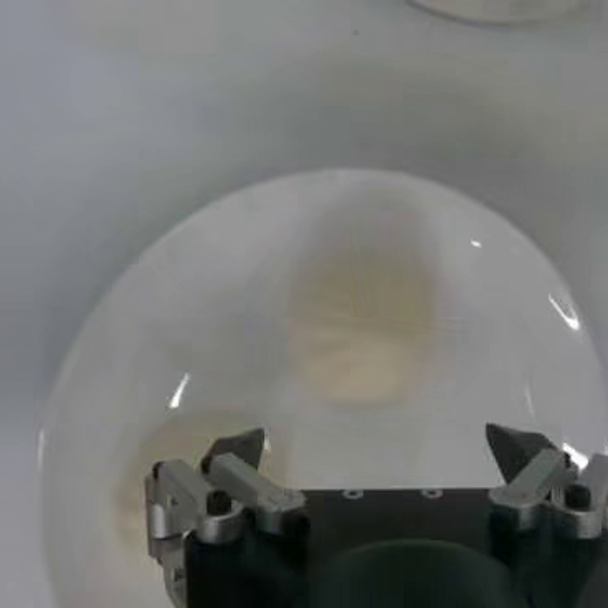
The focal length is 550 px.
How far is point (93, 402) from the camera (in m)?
0.259
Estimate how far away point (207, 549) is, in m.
0.142
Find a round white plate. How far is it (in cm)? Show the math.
Position in the image: (344, 313)
Endpoints: (43, 456), (555, 272)
Size in the image = sqrt((555 - 43)^2 + (456 - 272)^2) = 544 px
Physical size: about 28.7 cm
Distance = focal length * physical size / size in the image = 550 * 28.7 / 544 = 29.0 cm
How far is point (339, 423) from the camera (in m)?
0.305
